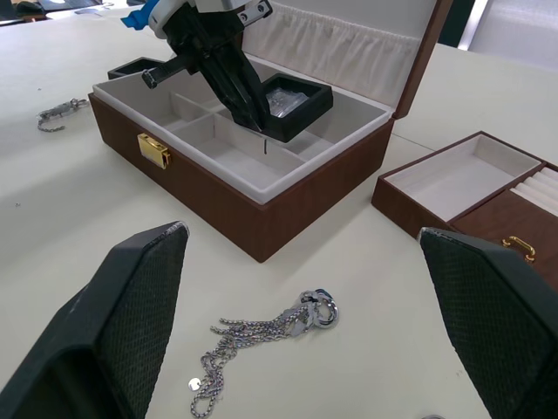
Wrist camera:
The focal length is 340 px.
(1) i need the depth for the point at (x=339, y=257)
I need it in inches. A rough figure will do. Don't use digits.
Solution: ten inches
(2) closer to camera: the point at (x=289, y=189) or the point at (x=479, y=301)?
Solution: the point at (x=479, y=301)
(3) How far into the scene is the point at (x=476, y=277), counting from the camera (inches)? A rough figure will do. Don't use digits.
Solution: three inches
